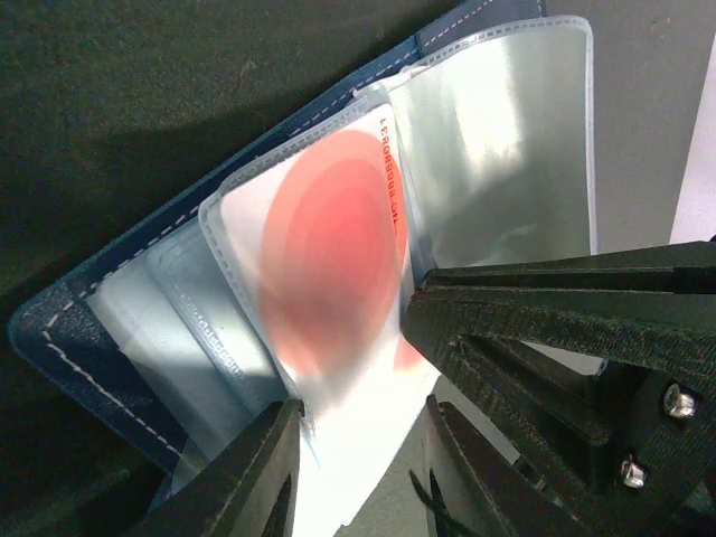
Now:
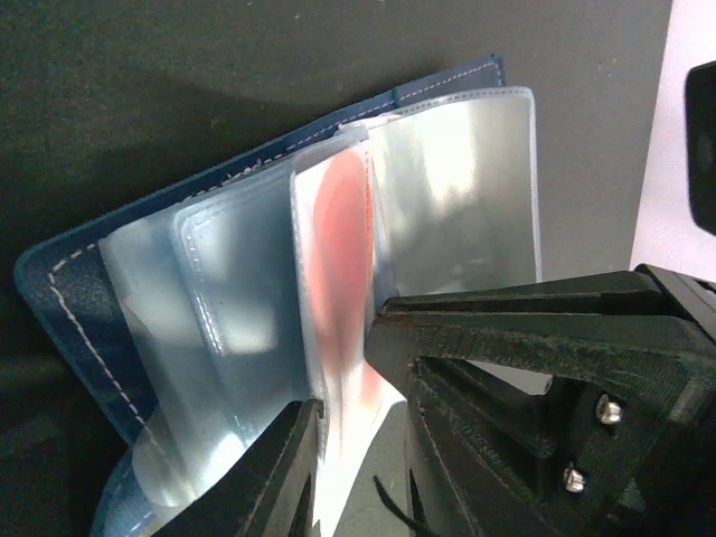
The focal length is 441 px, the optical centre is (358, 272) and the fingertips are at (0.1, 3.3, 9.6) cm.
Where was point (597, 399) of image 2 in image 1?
[666, 389]
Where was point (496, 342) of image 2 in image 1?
[548, 322]
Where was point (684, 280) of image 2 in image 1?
out of view
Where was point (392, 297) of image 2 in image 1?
[432, 269]
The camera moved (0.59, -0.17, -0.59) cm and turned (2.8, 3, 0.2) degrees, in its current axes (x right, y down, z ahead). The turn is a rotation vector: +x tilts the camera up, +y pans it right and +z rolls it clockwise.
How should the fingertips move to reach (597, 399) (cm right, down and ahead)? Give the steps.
Same point in image 1: (666, 389)
Lens distortion: small
With the camera's turn undone = (666, 389) rotated by (-2.8, -3, -0.2) degrees = (637, 407)
Disparity in x = 637 - 597 = 40 px
Pixels from centre = 637 - 358 = 279 px
Depth = (focal length × move right - pixels from centre × move ahead) / disparity = (441 × 0.59 - 279 × (-0.59)) / 40 = (260.19 - (-164.61)) / 40 = 424.8 / 40 = 10.6 cm
Right of the camera = (x - centre x) × depth / focal length = (597 - 358) × 10.6 / 441 = 5.7 cm
Down from the camera = (y - centre y) × depth / focal length = (399 - 272) × 10.6 / 441 = 3.1 cm
Offset = (right, down, depth) - fingertips = (5.7, 3.1, 10.6) - (0.1, 3.3, 9.6) = (5.6, -0.2, 1.0) cm
Between the fingers? no
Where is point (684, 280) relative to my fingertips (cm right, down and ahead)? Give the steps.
Same point in image 1: out of view, so can't triangulate
Depth ≈ 12.7 cm
Right of the camera = (x - centre x) × depth / focal length = (684 - 358) × 12.7 / 441 = 9.4 cm
Down from the camera = (y - centre y) × depth / focal length = (280 - 272) × 12.7 / 441 = 0.2 cm
Offset = (right, down, depth) - fingertips = (9.4, 0.2, 12.7) - (0.1, 3.3, 9.6) = (9.3, -3.1, 3.1) cm
Between the fingers? no
